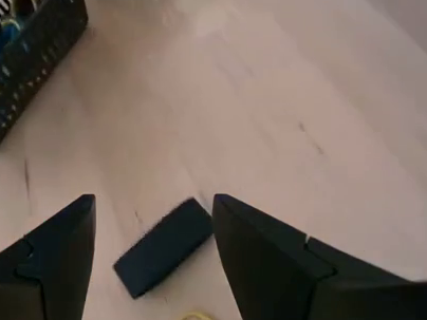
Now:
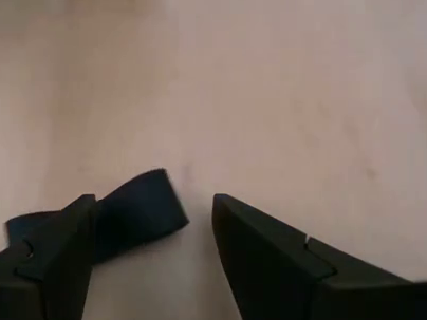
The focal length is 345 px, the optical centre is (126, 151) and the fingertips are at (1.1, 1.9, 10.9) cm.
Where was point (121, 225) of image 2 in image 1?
[165, 243]
